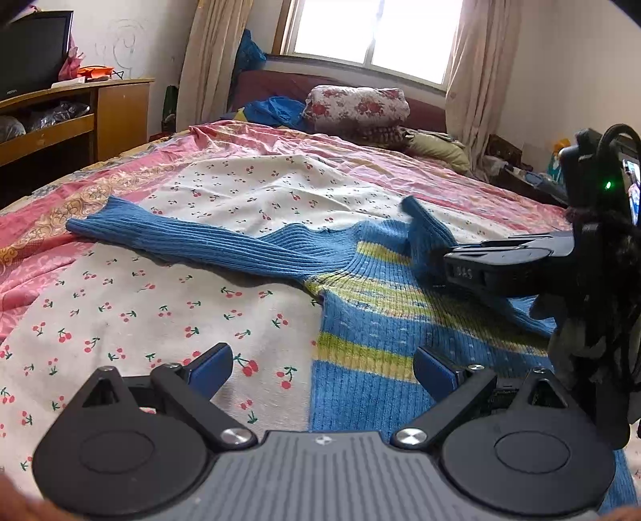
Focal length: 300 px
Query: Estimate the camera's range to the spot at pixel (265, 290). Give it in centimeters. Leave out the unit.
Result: 24.8
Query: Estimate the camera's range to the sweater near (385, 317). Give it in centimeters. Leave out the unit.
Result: 23.8
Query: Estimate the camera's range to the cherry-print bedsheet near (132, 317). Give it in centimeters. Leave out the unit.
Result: 20.3
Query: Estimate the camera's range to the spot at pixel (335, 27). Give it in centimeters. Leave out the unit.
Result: 180.2
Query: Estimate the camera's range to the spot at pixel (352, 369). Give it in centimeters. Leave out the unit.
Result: 20.0
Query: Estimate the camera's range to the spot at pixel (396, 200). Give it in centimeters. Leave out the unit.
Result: 57.9
